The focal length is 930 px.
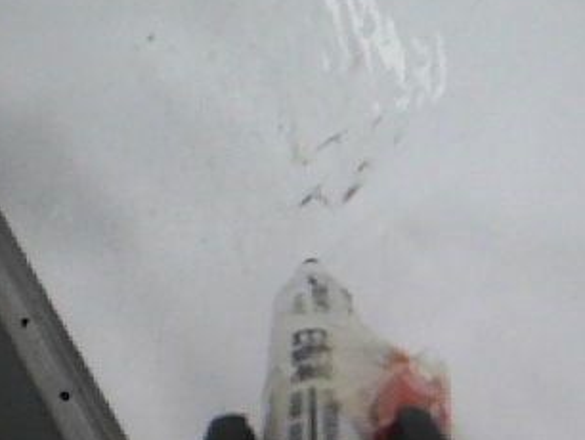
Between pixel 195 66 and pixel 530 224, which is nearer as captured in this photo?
pixel 530 224

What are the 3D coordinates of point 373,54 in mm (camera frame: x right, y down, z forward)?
(21, -42, 239)

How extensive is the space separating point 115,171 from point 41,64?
0.176 ft

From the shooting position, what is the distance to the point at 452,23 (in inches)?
8.94

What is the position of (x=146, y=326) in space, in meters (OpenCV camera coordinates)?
(-0.043, 0.031, 0.277)

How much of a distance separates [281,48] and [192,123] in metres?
0.036

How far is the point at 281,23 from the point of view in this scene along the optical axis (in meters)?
0.258

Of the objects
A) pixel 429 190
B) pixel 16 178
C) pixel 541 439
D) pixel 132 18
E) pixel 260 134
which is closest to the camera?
pixel 541 439

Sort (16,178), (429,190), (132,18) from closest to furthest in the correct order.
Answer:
(429,190)
(132,18)
(16,178)

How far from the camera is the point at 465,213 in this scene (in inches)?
8.68

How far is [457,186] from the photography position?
222mm

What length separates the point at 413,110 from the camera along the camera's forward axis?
0.231 meters

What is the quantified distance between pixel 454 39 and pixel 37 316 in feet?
0.529

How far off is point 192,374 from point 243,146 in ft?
0.216

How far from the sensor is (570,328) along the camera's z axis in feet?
0.666

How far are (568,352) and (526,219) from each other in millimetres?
31

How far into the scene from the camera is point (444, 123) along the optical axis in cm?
22.6

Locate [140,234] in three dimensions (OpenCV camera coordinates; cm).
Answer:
(-4.5, 0.4, 28.2)

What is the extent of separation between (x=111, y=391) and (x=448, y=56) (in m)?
0.141

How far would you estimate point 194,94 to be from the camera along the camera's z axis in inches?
10.78

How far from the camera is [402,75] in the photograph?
234 mm

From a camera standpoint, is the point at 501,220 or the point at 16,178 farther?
the point at 16,178

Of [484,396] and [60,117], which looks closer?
[484,396]
